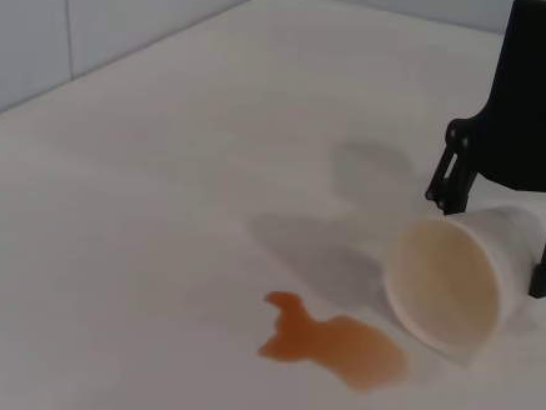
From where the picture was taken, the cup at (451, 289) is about 41.1 centimeters away.
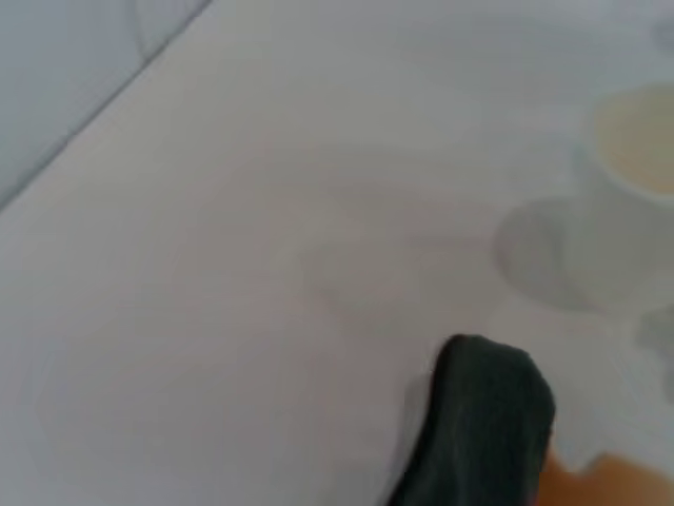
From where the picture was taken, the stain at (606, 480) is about 24.5 centimeters away.
